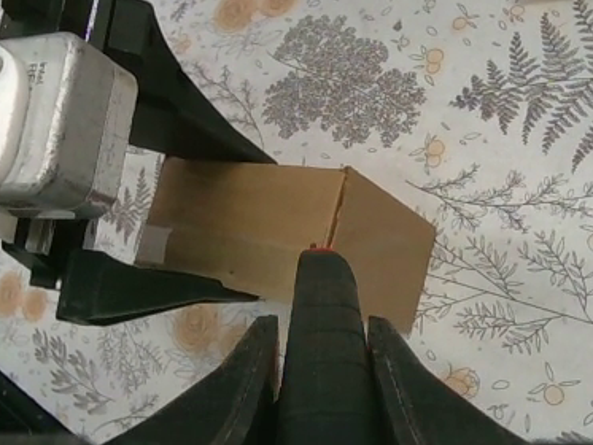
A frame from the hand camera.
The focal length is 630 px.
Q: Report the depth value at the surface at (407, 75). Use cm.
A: 38.2 cm.
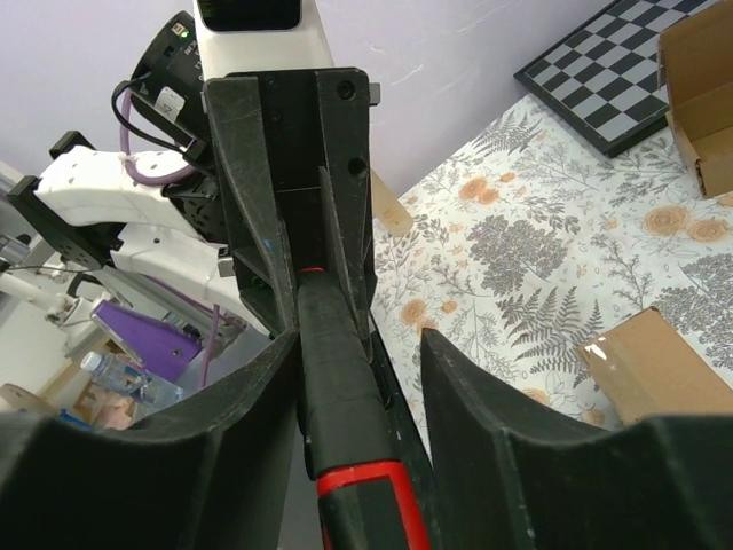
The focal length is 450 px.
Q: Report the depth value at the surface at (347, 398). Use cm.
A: 9.4 cm.
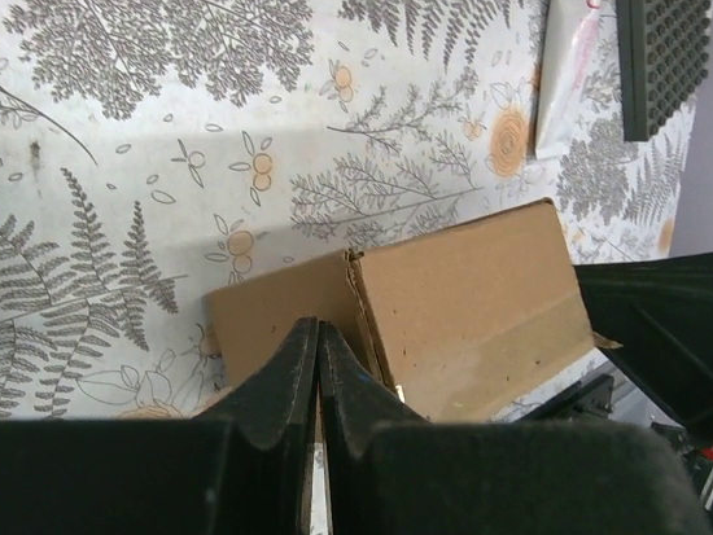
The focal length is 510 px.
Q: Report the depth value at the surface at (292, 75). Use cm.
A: 22.5 cm.
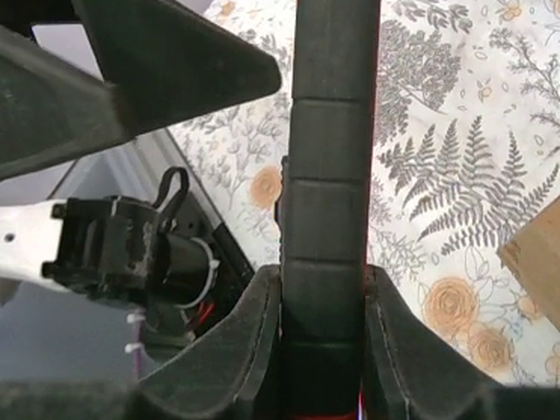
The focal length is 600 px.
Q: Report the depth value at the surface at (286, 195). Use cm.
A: 11.6 cm.
